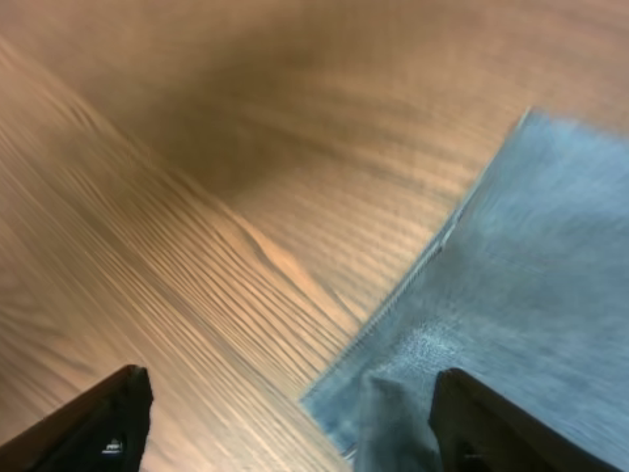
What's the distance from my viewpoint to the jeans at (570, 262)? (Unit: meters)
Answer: Approx. 0.228 m.
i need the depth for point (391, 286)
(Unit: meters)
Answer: Approx. 0.256 m.
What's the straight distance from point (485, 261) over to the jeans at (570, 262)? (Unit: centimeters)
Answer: Approx. 4.1 cm.
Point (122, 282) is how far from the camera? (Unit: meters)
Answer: Approx. 0.319 m.
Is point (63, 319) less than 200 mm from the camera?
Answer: No.
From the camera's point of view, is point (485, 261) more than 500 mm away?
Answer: No.
